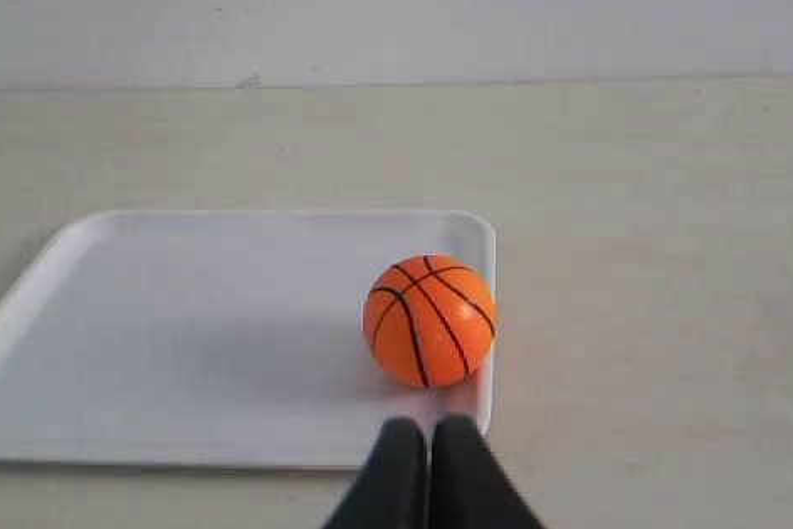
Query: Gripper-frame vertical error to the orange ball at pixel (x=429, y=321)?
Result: Down by 0.076 m
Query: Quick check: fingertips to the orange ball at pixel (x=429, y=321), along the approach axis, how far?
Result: Roughly 0.216 m
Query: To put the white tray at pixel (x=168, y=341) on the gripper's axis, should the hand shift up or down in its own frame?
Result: Down
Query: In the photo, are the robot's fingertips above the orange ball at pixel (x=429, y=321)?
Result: No
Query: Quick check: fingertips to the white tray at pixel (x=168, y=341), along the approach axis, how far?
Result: Roughly 0.284 m
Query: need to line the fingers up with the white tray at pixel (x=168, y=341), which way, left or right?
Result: Left
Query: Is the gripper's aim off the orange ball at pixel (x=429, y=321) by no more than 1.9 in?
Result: No
